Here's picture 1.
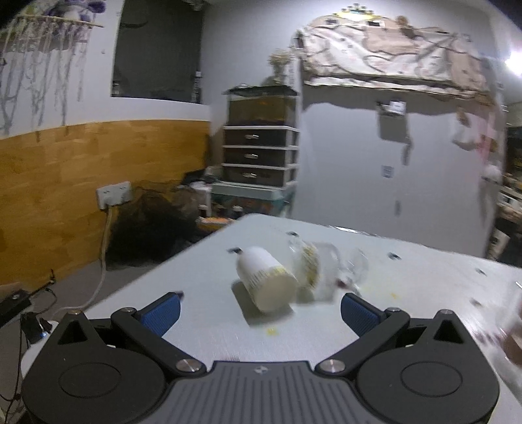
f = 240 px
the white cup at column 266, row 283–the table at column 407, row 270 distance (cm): 31.0
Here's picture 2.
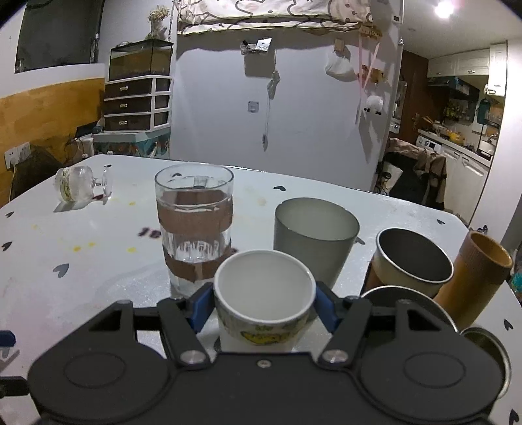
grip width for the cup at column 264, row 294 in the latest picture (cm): 5.0
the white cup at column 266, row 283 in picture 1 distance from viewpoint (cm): 29.2
